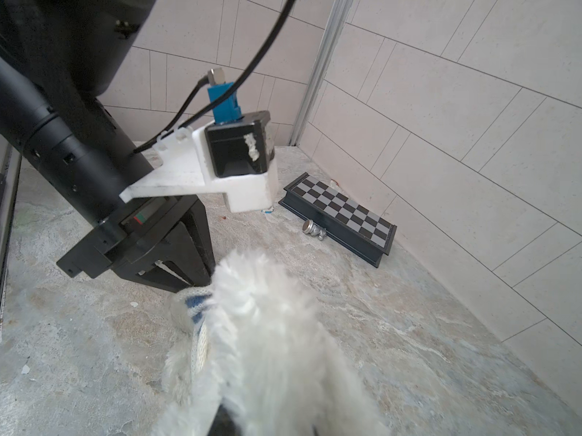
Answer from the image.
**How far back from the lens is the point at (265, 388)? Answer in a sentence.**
The camera is 70 millimeters from the point at (265, 388).

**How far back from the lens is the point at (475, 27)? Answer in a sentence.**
The camera is 531 millimeters from the point at (475, 27).

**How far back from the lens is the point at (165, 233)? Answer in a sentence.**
The camera is 142 millimeters from the point at (165, 233).

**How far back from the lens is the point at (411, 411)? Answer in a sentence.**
The camera is 332 millimeters from the point at (411, 411).

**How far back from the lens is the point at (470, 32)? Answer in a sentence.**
The camera is 538 millimeters from the point at (470, 32).

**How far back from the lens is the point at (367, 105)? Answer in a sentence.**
The camera is 705 millimeters from the point at (367, 105).

